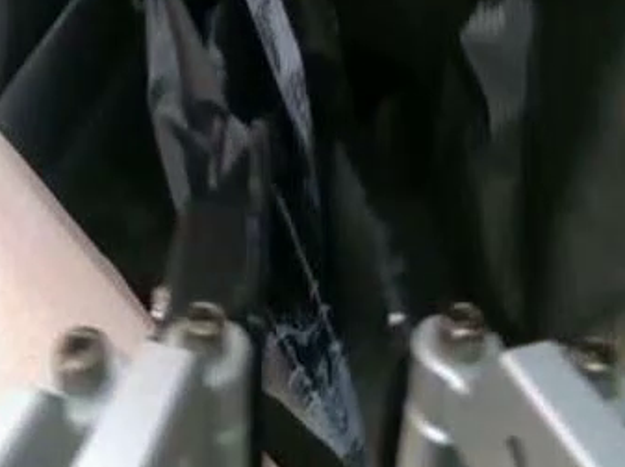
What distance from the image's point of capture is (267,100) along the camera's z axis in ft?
0.475

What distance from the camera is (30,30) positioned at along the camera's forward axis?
0.186 metres

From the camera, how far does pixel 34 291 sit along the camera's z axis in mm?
211

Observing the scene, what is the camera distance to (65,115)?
203 millimetres

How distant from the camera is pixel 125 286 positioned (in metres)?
0.237

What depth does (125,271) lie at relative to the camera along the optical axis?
0.235 metres

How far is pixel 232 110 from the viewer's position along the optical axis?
0.470 ft

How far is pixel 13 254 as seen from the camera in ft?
0.671

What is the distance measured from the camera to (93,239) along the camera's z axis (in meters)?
0.220
